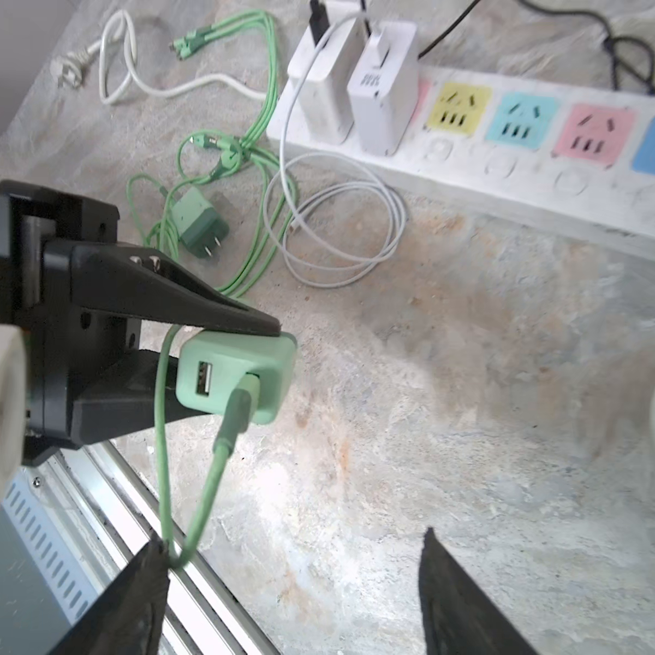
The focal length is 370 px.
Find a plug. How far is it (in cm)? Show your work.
Location: (220, 358)
Edge pixels: (178, 362), (290, 381)
Span in the image = √((290 - 178)² + (381 - 362)²) = 114 px
Real span ≈ 4.3 cm
Depth = focal length · real span / span in the image = 370 · 4.3 / 114 = 14.0 cm
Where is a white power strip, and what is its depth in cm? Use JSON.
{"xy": [613, 169], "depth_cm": 22.2}
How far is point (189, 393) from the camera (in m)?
0.140
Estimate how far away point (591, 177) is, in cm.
22.6
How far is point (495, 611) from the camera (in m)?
0.069
